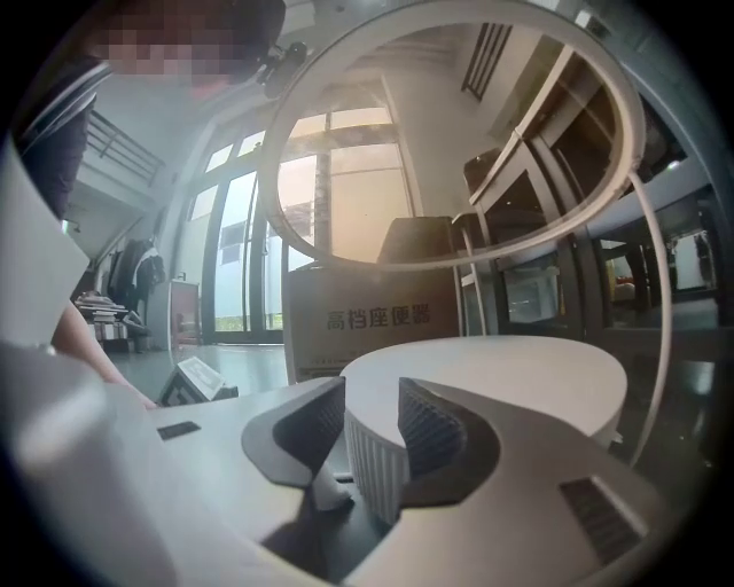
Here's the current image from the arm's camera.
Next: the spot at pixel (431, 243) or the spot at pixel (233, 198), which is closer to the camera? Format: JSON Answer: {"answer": "spot at pixel (431, 243)"}
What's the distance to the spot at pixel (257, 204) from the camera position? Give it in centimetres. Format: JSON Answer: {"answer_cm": 184.5}
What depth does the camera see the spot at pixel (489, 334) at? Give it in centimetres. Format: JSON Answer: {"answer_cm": 73.4}
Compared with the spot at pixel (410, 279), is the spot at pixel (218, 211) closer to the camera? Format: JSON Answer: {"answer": false}
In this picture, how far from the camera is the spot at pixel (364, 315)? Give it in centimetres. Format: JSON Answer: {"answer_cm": 65.5}
